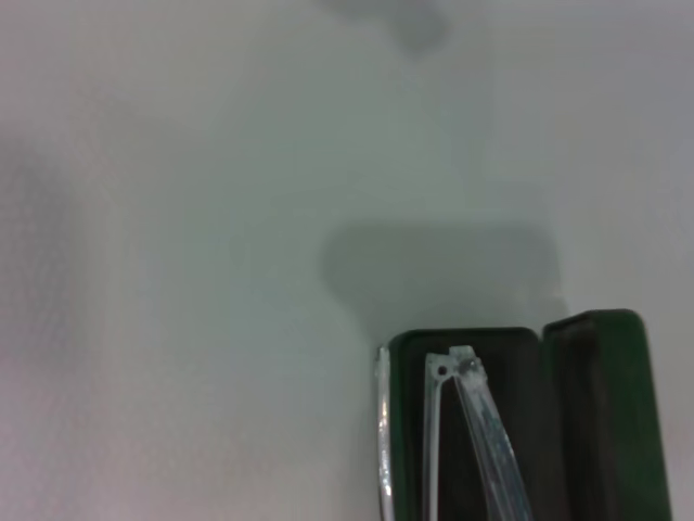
The camera is separated from the spot at <182, 192> by 25.5 cm.
The distance from the camera to the spot at <128, 240> is 24.5 cm.
The image puts the case near <521, 423> at a depth of 25.4 cm.
